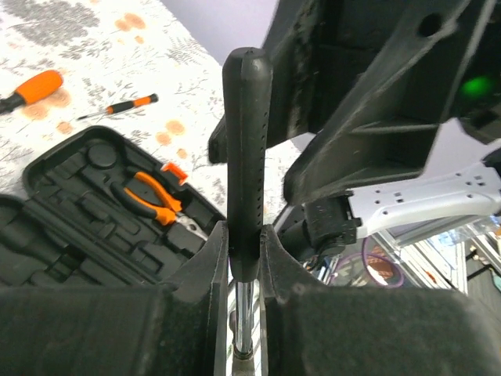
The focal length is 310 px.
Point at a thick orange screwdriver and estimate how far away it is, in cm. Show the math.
Location: (45, 82)
Edges: (24, 82), (34, 101)
Span in the image = √((34 - 24)² + (101 - 82)²) = 21 px
True span ≈ 2.6 cm
Depth = focal length · true span / span in the image = 310 · 2.6 / 21 = 38.4 cm
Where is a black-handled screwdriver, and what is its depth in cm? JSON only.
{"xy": [247, 70], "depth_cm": 8.9}
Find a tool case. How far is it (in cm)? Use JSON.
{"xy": [70, 235], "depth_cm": 32.6}
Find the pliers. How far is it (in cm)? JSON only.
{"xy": [167, 215], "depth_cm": 41.0}
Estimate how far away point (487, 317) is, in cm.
3.3
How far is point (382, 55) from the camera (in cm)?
11.2
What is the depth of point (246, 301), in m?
0.158
